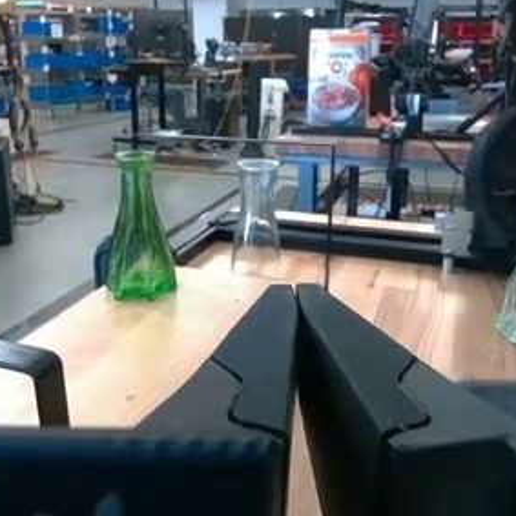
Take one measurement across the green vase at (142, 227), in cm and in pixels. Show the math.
True size ≈ 13.2 cm
Opposite edges: (142, 152), (142, 299)
Size in pixels = 299 - 152 = 147 px
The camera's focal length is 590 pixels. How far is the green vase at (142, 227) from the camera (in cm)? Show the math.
Depth = focal length × true size / size in pixels = 590 × 13.2 / 147 = 53.0 cm
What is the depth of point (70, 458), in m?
0.035
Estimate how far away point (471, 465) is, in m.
0.044
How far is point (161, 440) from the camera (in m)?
0.035
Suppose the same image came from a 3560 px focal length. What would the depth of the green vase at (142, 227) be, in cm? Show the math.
Depth = focal length × true size / size in pixels = 3560 × 13.2 / 147 = 319.7 cm
